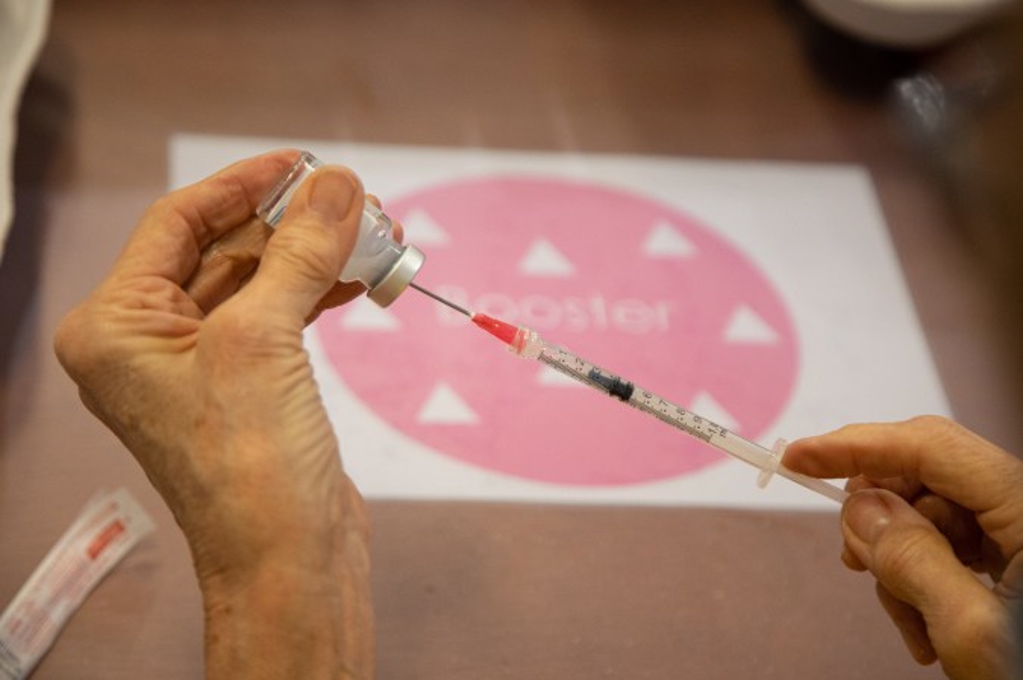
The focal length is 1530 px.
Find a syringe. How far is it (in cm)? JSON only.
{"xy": [643, 399], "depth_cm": 44.6}
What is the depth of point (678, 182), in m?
0.602
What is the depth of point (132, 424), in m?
0.380
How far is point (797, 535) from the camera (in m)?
0.498
